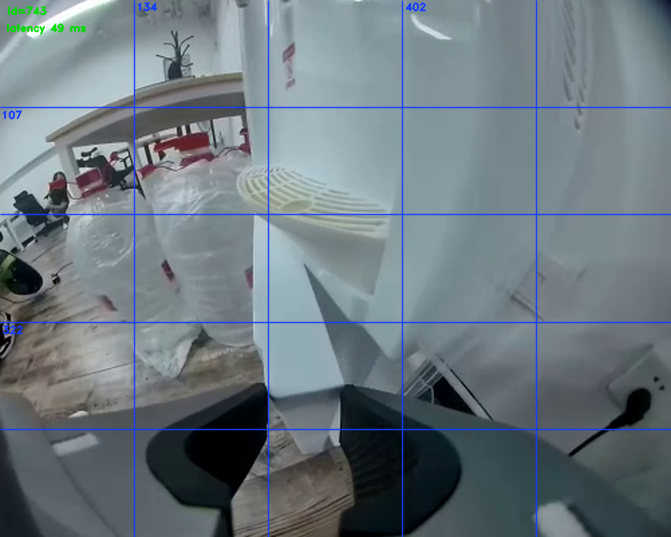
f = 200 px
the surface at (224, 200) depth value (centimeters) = 30.4
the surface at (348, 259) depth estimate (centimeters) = 10.4
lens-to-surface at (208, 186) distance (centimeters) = 29.1
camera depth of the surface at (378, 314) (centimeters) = 9.4
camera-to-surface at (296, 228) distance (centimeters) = 11.4
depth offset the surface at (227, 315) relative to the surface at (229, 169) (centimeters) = 12.2
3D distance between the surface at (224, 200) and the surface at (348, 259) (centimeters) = 29.9
